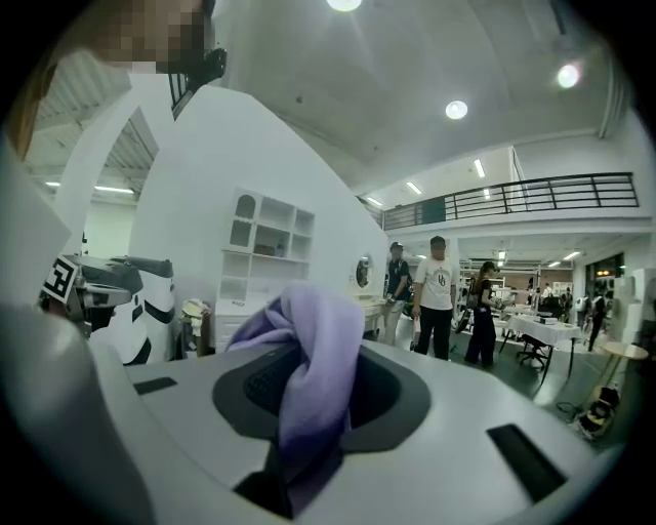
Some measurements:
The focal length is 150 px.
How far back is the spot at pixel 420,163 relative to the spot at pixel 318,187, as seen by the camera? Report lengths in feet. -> 7.4 feet farther.
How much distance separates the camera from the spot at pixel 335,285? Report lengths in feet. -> Its depth is about 8.0 feet.
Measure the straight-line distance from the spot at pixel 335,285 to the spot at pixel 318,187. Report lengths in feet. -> Somewhere around 5.1 feet.
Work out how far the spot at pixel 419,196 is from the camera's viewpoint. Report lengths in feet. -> Maybe 22.9 feet.
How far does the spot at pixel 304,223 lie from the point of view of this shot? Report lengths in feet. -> Roughly 6.7 feet.
